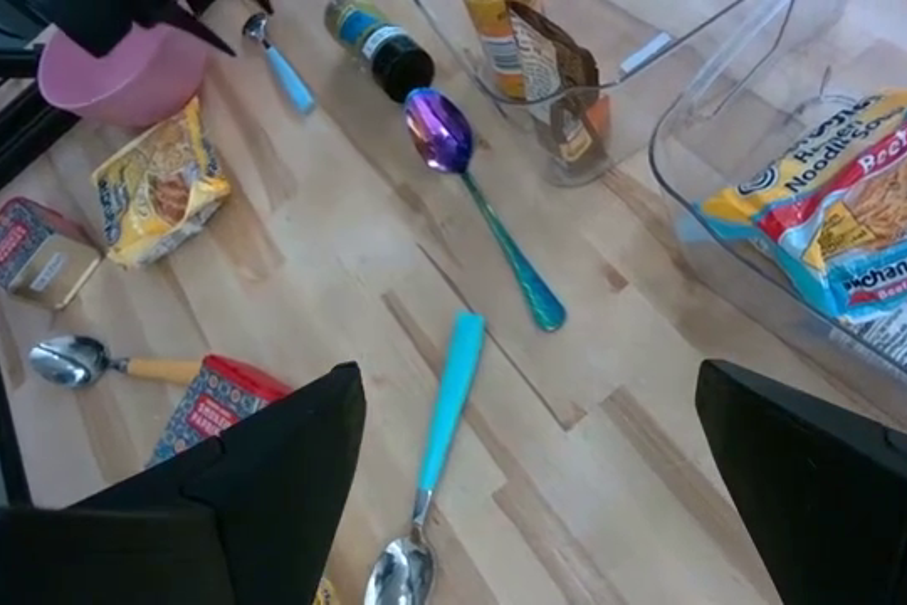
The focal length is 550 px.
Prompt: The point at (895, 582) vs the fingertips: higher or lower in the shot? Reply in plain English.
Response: The point at (895, 582) is lower in the shot.

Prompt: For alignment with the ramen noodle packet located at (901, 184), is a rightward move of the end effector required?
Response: Yes.

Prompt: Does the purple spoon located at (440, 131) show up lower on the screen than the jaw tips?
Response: No.

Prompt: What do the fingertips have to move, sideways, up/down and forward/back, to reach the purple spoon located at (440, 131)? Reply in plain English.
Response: 4.8 centimeters left, 2.9 centimeters up and 30.5 centimeters forward to reach the purple spoon.

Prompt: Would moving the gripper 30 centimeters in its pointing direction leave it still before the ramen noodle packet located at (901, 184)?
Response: No.

